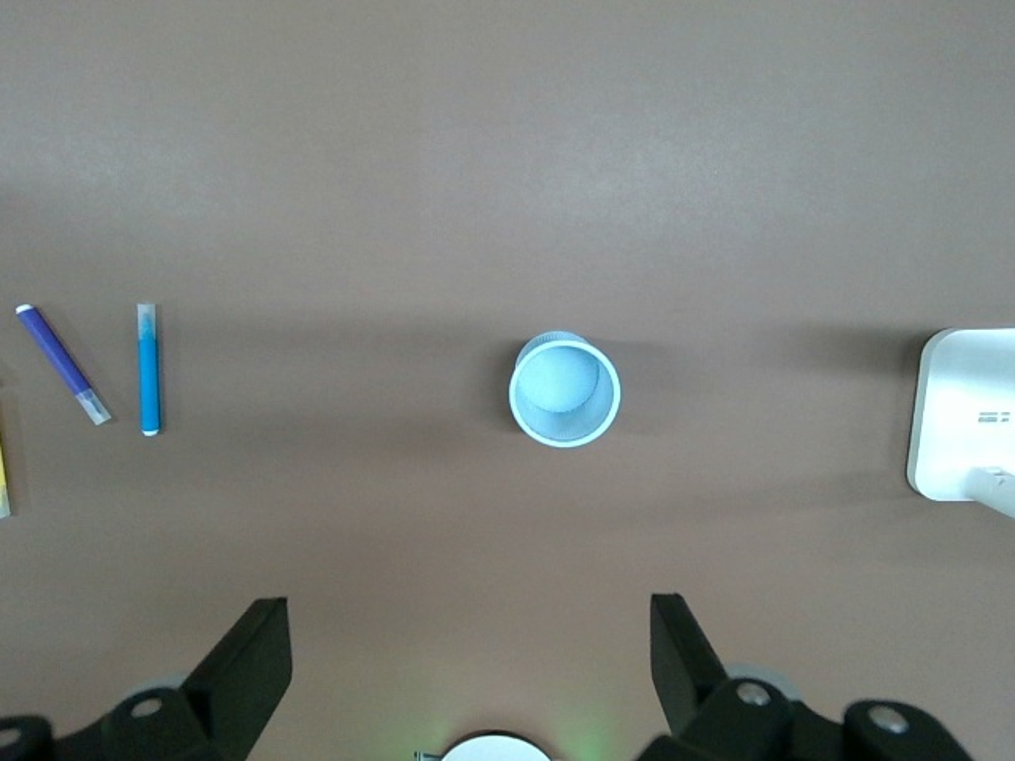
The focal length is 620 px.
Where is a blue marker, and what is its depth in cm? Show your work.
Pixel: (148, 368)
Opposite edges: (146, 303), (152, 435)
Size in the image = sqrt((152 - 146)**2 + (435 - 303)**2) = 132 px
Physical size ~ 13.0 cm
Distance from the camera = focal length * physical size / size in the image = 620 * 13.0 / 132 = 61.1 cm
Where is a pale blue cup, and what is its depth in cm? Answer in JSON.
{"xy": [562, 390], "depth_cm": 58.9}
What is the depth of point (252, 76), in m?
0.54
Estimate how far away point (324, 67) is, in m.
0.54
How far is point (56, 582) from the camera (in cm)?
66.2
